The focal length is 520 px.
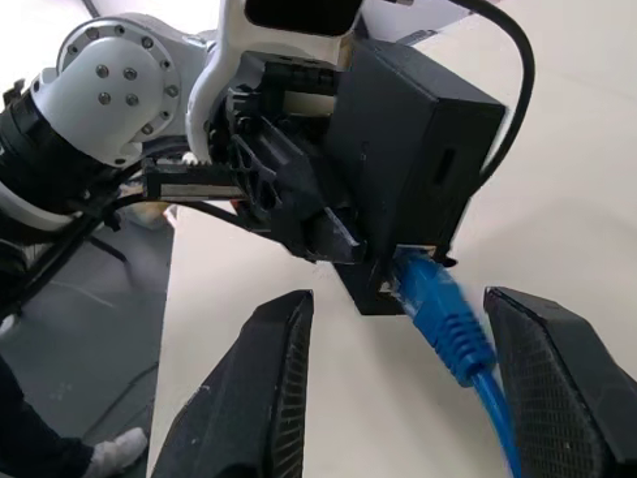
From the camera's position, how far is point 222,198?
200 mm

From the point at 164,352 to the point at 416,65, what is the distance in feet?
0.880

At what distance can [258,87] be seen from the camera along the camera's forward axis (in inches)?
6.64

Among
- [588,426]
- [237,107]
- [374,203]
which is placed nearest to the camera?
[588,426]

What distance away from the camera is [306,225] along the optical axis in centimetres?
14.0

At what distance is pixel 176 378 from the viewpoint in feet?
1.003

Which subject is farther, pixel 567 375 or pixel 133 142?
pixel 133 142

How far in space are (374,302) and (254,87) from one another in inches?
3.24

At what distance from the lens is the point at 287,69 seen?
6.64 inches

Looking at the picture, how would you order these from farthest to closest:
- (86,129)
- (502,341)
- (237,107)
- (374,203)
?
(86,129)
(237,107)
(374,203)
(502,341)

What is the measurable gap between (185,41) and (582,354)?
0.716ft

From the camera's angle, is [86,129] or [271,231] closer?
[271,231]

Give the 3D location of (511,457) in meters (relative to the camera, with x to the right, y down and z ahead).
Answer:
(0.032, 0.036, 0.081)

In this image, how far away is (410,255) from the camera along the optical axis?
125 millimetres

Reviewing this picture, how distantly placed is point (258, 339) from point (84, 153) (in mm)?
198

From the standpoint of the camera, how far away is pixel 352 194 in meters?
0.133

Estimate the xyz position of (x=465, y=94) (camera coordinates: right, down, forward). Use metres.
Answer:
(0.032, -0.031, 0.110)

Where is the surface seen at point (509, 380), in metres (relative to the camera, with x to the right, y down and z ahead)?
(0.033, 0.024, 0.085)

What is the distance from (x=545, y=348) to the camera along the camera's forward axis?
0.070 meters

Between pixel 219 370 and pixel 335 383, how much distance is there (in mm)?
192

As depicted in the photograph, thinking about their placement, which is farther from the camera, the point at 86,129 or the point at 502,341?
the point at 86,129

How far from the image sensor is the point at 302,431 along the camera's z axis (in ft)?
0.249
